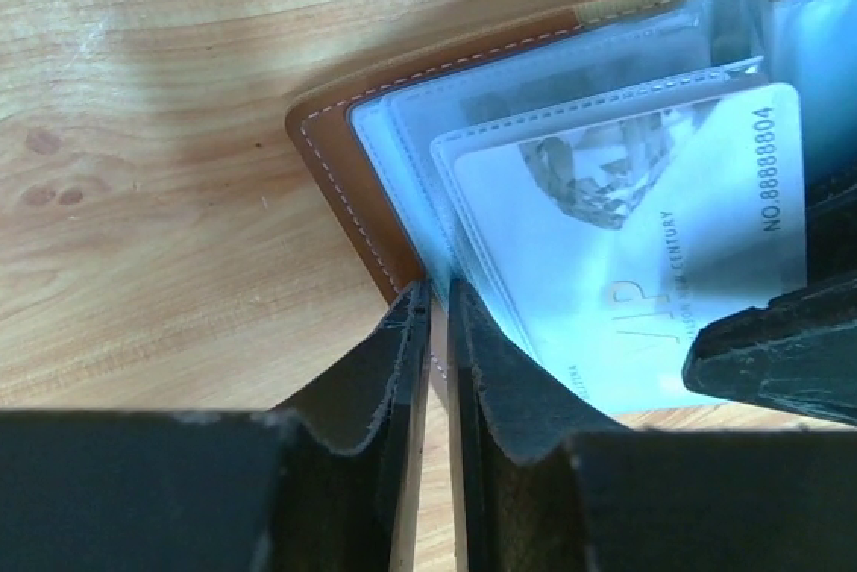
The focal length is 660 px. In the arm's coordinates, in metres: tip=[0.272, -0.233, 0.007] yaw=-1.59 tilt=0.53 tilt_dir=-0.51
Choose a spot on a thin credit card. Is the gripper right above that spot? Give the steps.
Thin credit card: at (631, 214)
Going straight down, the gripper lands at: (429, 281)
Offset right in the picture ~ 0.030 m
Offset up in the picture ~ 0.028 m
Picture right, in the arm's axes = (cos(yaw), sin(yaw)) = (cos(-1.59), sin(-1.59)) = (-0.019, -1.000)
Picture up, in the arm's axes = (-sin(yaw), cos(yaw)) = (1.000, -0.019)
Move = offset right * picture right + offset up * picture up = 0.030 * (-0.019, -1.000) + 0.028 * (1.000, -0.019) = (0.027, -0.031) m
New position = tip + move = (0.272, -0.233) + (0.027, -0.031) = (0.299, -0.264) m
Distance to move = sqrt(0.027**2 + (-0.031)**2) = 0.041 m
Lined up (within 0.02 m)? 0.041 >= 0.02, so no
